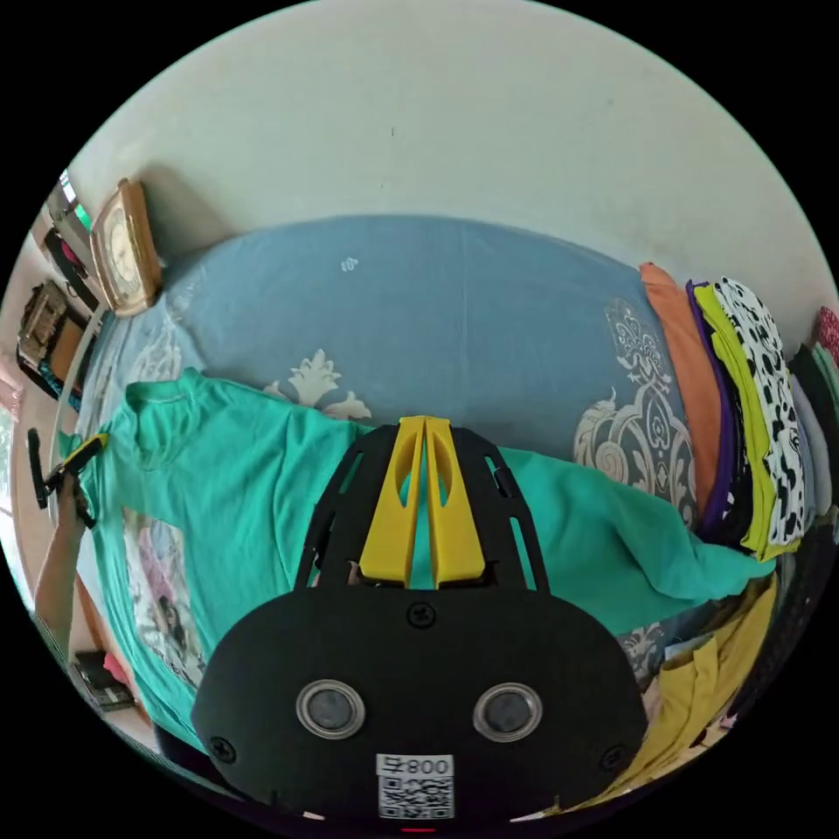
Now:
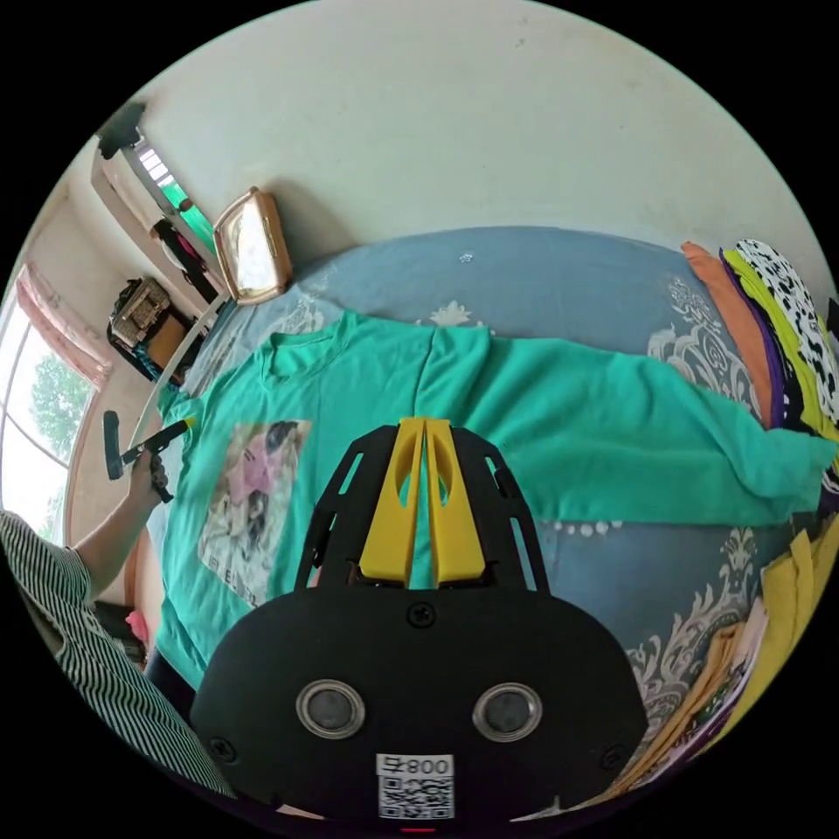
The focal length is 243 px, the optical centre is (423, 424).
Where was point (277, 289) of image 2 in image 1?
[146, 301]
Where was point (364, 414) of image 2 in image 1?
[229, 533]
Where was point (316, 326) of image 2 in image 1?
[174, 371]
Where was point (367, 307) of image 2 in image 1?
[222, 349]
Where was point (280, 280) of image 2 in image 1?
[148, 290]
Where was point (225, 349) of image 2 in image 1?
[104, 383]
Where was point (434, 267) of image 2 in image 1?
[306, 283]
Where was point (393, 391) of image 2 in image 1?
[252, 509]
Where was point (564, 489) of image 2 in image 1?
hidden
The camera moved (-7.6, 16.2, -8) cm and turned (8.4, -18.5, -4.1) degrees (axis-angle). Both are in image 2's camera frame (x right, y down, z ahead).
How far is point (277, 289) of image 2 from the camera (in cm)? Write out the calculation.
Same point in image 1: (146, 301)
Lens distortion: too large to triangulate
Estimated depth ≈ 70.0 cm
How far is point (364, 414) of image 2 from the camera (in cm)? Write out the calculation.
Same point in image 1: (229, 533)
Lens distortion: too large to triangulate
Estimated depth ≈ 33.7 cm
